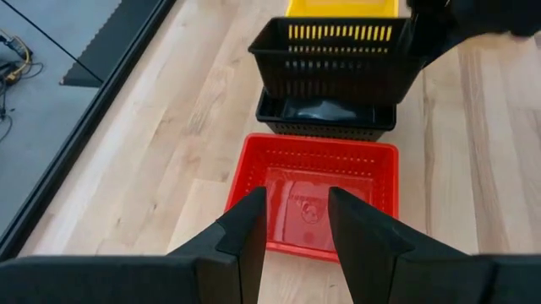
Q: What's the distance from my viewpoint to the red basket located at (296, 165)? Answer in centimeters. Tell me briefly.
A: I'd say 31.6 centimeters.
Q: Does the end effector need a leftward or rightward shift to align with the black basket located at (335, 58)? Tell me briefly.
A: Right, no doubt.
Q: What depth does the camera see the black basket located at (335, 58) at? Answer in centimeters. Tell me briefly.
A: Approximately 25.7 centimeters.
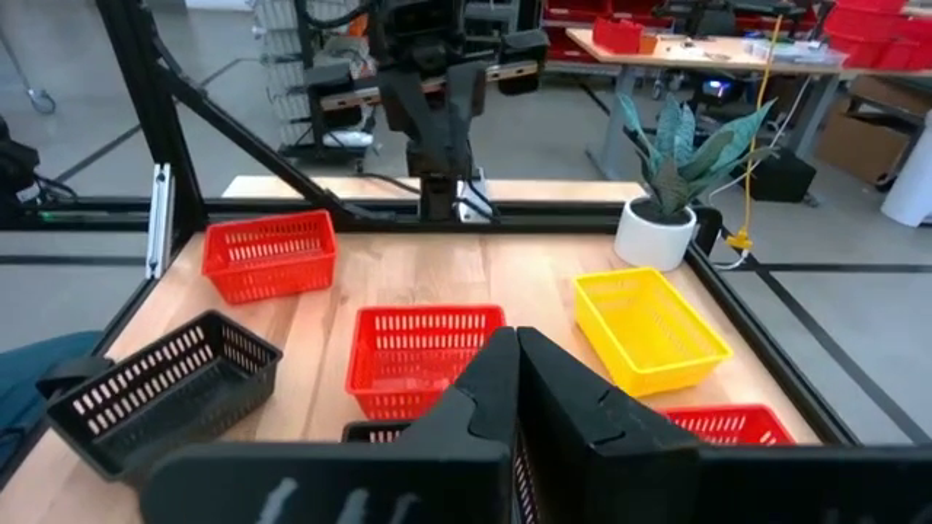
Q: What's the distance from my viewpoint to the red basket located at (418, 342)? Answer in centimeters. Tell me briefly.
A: I'd say 50.7 centimeters.
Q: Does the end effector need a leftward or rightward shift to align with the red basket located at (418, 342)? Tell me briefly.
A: Left, no doubt.
